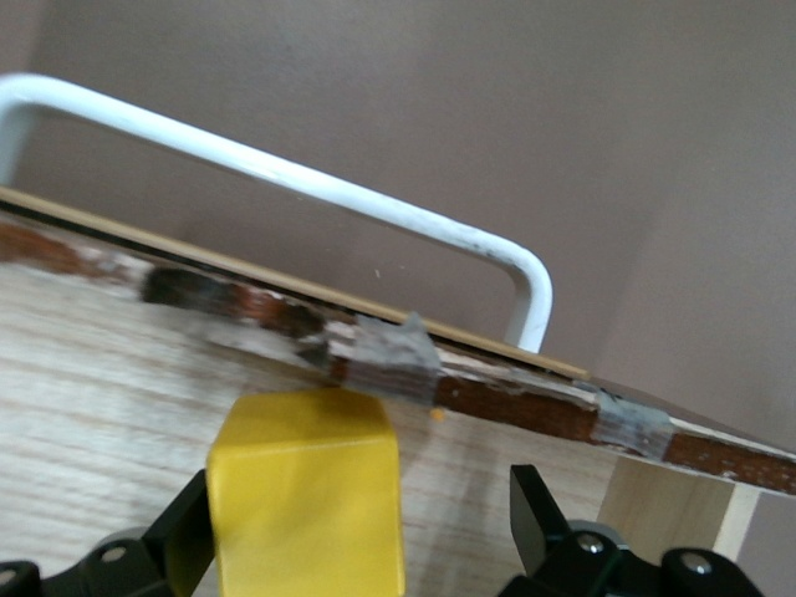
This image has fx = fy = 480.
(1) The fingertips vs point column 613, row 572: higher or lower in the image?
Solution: higher
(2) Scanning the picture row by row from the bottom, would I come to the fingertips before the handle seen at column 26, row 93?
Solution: yes
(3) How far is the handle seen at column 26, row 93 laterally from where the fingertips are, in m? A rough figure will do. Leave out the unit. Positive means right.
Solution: -0.08
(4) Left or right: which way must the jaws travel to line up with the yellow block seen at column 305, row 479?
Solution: left
